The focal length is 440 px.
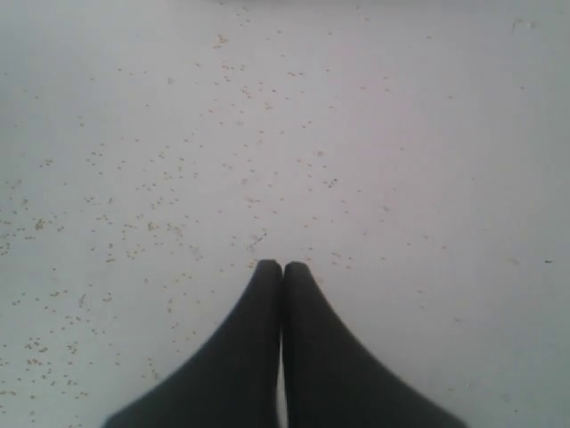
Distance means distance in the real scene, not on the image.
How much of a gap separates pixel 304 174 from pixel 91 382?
0.653ft

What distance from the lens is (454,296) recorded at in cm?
28.2

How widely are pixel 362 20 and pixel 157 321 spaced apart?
25.3 centimetres

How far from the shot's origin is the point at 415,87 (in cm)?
30.4

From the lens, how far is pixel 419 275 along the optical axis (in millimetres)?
286

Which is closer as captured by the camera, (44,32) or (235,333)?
(235,333)

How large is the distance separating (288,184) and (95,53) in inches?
6.89

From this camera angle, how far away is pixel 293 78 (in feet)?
1.028

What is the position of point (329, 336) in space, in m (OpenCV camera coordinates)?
(0.009, 0.026, 0.083)

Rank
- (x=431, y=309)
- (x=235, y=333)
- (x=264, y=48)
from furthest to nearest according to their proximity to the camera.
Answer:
(x=264, y=48) > (x=431, y=309) > (x=235, y=333)

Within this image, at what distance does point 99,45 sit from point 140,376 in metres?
0.239

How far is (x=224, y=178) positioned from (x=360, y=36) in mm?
139

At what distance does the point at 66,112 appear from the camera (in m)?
0.325

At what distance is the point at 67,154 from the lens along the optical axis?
320 mm

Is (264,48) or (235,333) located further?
(264,48)

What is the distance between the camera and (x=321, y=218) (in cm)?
29.7

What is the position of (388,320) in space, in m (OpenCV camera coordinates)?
(0.067, 0.078, 0.284)

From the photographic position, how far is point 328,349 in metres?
0.079

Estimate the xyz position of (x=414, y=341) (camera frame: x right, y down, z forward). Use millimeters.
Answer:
(83, 91, 281)

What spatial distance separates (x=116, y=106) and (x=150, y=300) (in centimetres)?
14.2

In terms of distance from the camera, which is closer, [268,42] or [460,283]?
[460,283]

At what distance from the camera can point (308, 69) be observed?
313mm

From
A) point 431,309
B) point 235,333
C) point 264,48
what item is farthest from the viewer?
point 264,48
